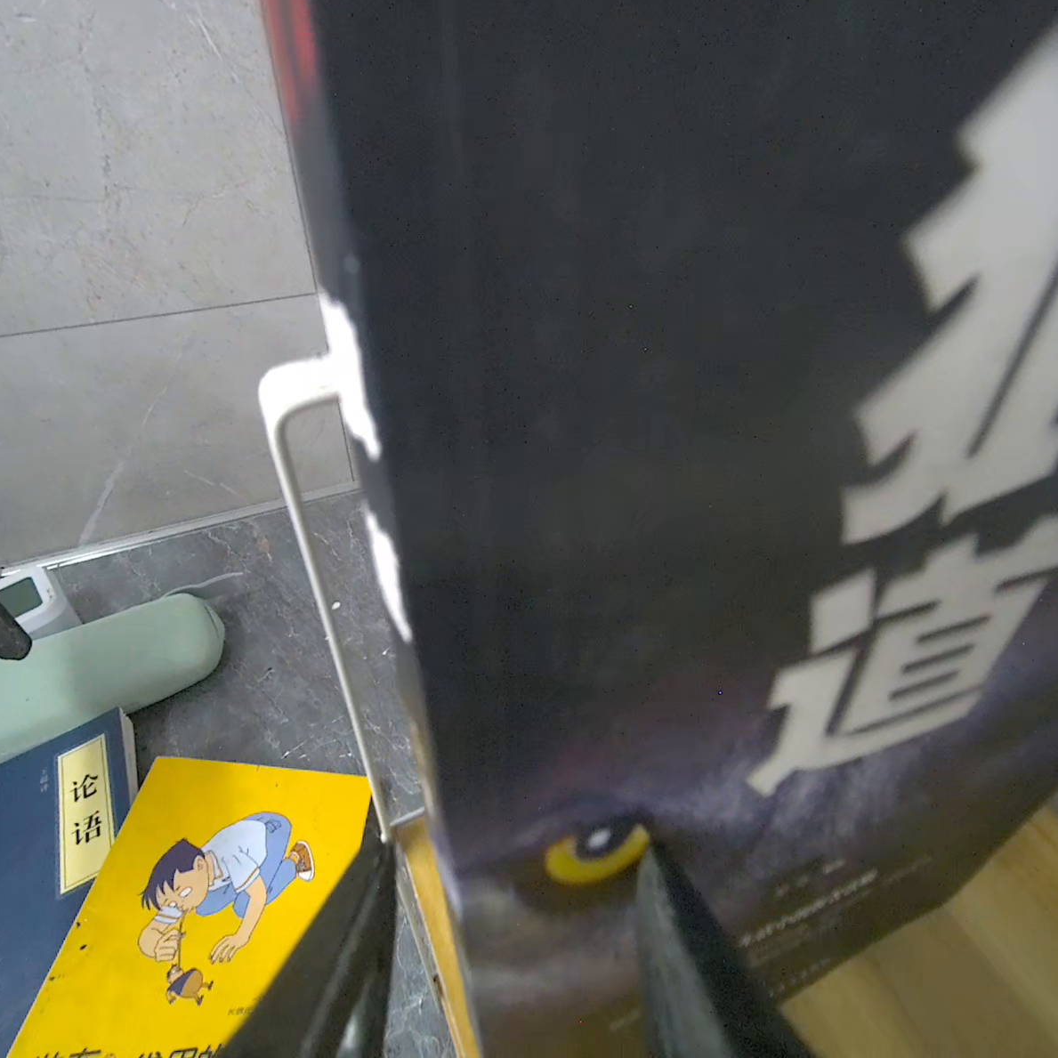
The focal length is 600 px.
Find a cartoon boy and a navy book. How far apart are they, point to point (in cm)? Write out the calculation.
Cartoon boy: at (241, 870), depth ≈ 35.9 cm
Navy book: at (4, 841), depth ≈ 37.2 cm
Difference across the image ≈ 15.4 cm
Depth difference = 37.2 − 35.9 = 1.3 cm
Distance = √(difference across the image² + depth difference²) = √(15.4² + 1.3²) = 15.5 cm
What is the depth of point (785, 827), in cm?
10.6
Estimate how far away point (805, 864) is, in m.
0.119
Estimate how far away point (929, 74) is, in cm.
4.4
